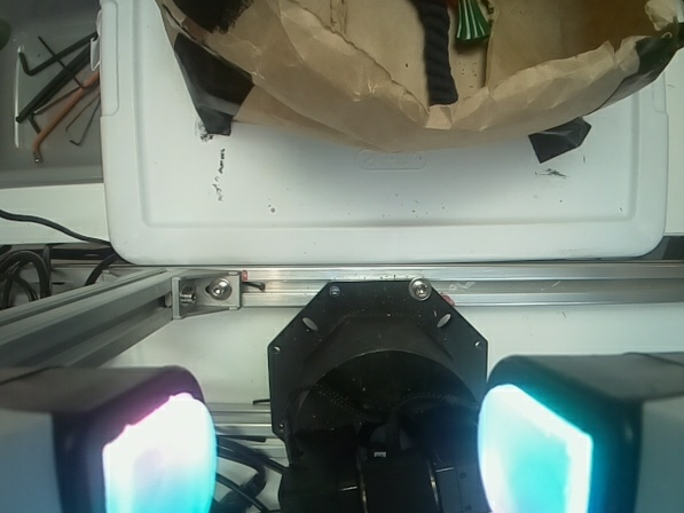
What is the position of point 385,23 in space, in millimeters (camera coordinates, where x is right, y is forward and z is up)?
(32, 271, 170)

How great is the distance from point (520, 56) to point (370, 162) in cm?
13.8

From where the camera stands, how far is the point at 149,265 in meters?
0.290

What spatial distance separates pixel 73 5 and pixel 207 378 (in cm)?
34.3

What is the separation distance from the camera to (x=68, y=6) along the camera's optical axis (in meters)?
0.296

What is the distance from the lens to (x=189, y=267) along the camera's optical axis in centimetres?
28.8

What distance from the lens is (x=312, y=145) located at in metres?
0.282

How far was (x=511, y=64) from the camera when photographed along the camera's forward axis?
0.910 feet

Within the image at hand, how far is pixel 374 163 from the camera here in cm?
28.4

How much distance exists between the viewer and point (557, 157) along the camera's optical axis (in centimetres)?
28.3

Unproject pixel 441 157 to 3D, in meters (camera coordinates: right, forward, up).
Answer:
(0.075, 0.284, 0.074)

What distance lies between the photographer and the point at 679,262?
29.2 cm

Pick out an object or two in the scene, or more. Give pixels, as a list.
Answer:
- aluminium rail (440, 287)
